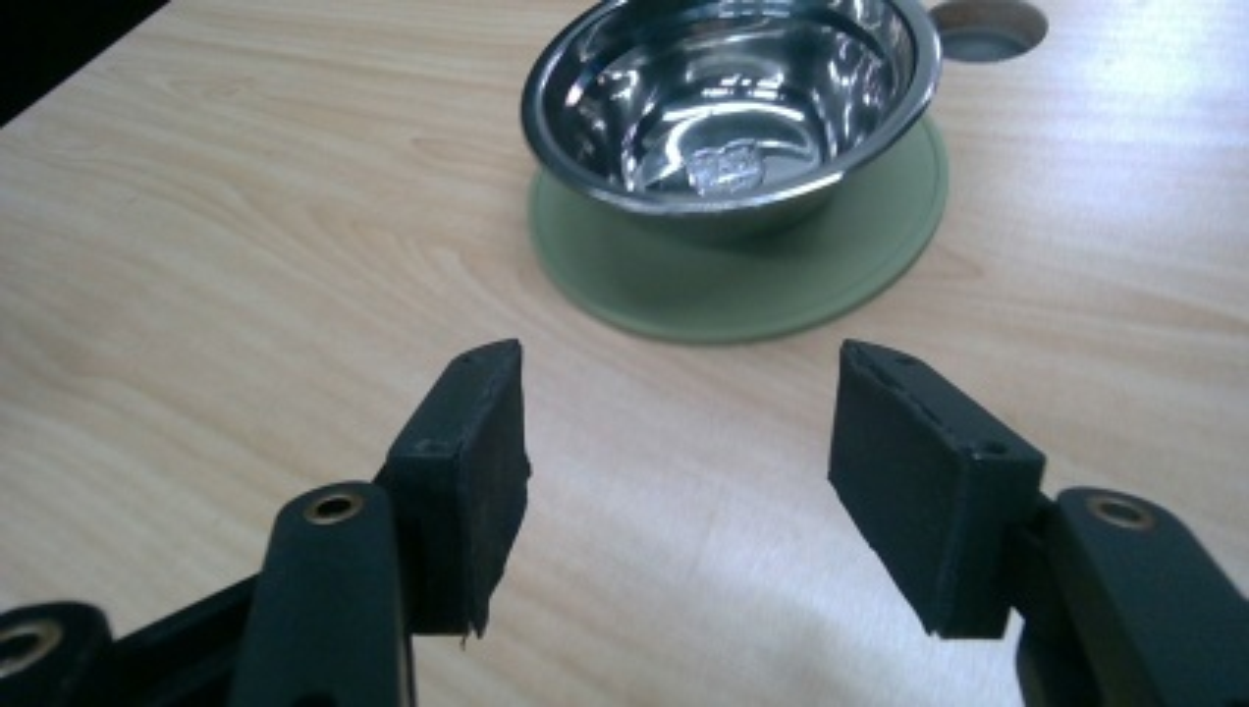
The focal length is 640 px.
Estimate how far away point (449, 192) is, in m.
0.286
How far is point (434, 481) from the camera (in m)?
0.070
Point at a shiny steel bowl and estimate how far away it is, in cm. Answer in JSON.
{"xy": [708, 107], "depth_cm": 26.1}
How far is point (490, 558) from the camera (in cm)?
8.0
